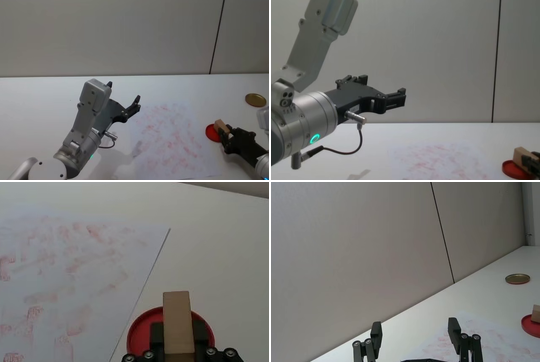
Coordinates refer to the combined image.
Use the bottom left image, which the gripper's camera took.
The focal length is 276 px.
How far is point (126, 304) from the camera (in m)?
0.236
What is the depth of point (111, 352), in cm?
19.6
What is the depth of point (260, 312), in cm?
23.7
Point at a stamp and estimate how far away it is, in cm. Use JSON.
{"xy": [179, 329], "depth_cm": 16.0}
